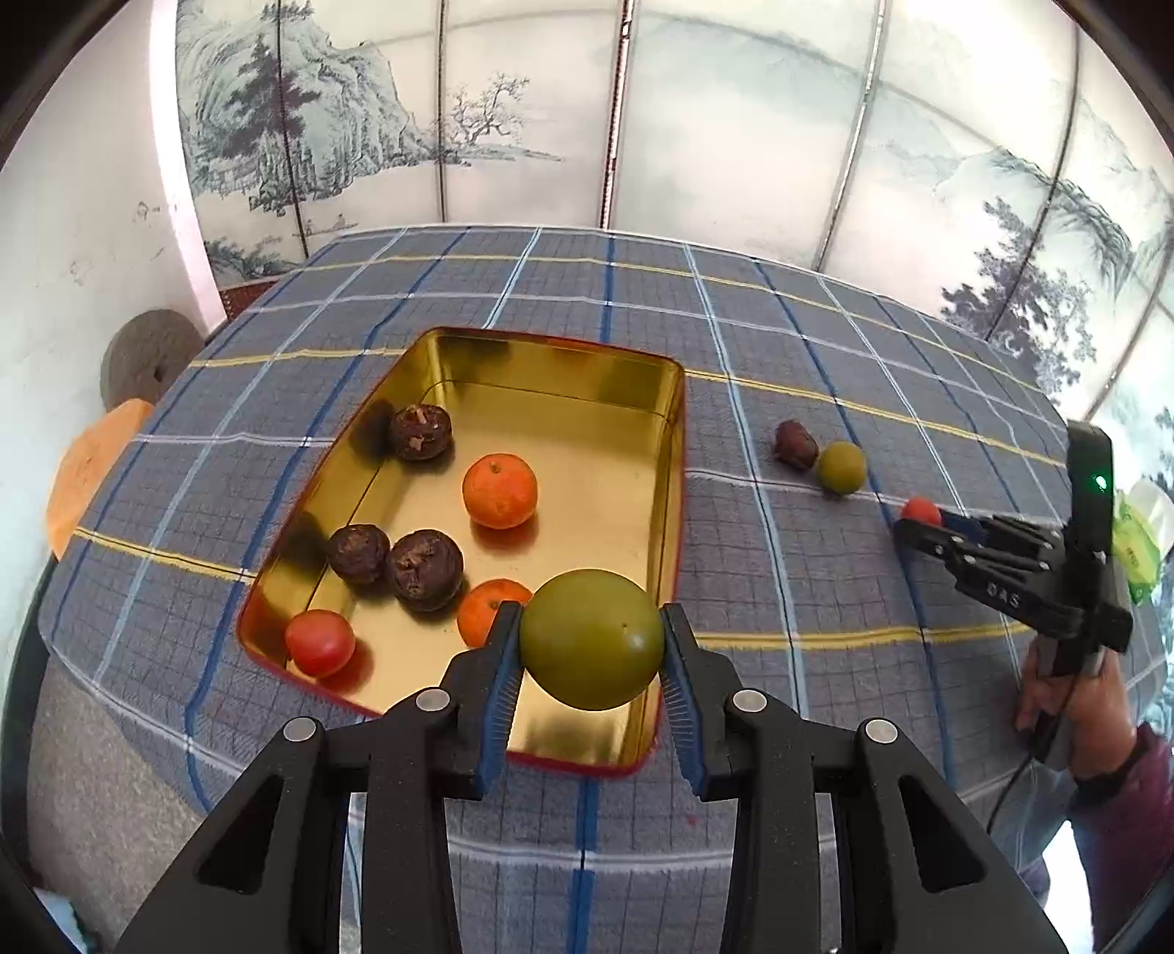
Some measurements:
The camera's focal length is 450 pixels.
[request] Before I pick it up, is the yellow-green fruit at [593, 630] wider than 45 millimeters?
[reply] No.
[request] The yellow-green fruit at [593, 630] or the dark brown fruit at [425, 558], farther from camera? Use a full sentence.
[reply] Of the yellow-green fruit at [593, 630] and the dark brown fruit at [425, 558], the one sitting further away is the dark brown fruit.
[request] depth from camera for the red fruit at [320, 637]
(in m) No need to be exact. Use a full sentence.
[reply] The distance between the lens and the red fruit at [320, 637] is 0.17 meters.
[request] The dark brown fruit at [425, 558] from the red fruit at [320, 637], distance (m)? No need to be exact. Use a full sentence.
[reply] Measured in 3D, the distance from the dark brown fruit at [425, 558] to the red fruit at [320, 637] is 0.06 meters.
